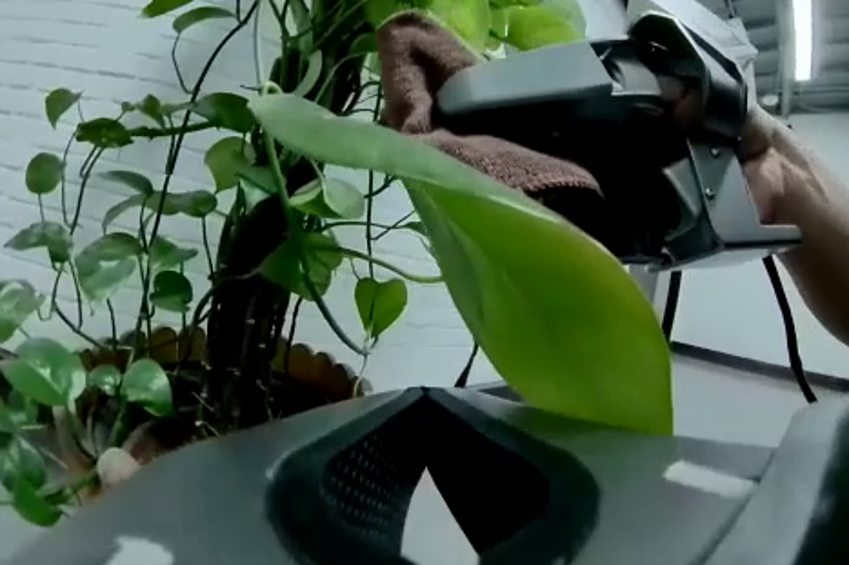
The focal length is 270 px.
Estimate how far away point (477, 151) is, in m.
0.10
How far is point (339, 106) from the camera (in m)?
0.31
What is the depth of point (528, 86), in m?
0.10
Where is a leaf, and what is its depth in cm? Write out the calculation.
Position in the image: (382, 302)
Opposite edges: (380, 282), (380, 333)
Apparent size = 333 - 282 = 51 px
Actual size ≈ 6.8 cm
Depth = focal length * actual size / apparent size = 270 * 6.8 / 51 = 36.0 cm
